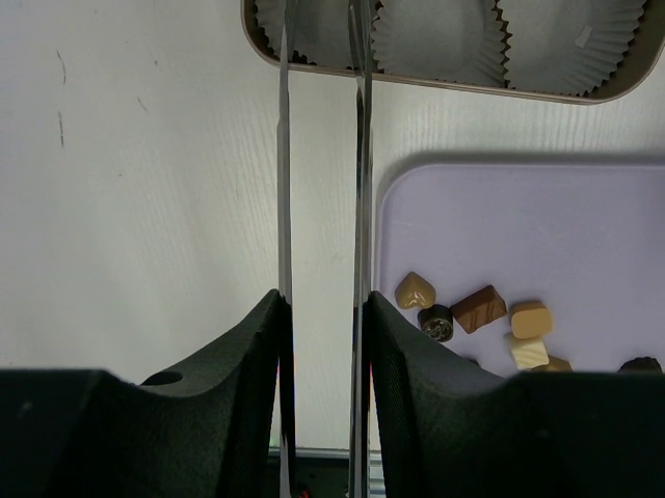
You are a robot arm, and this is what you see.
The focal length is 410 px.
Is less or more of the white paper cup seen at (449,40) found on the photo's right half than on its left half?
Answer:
More
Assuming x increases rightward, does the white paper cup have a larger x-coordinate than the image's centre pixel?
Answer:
Yes
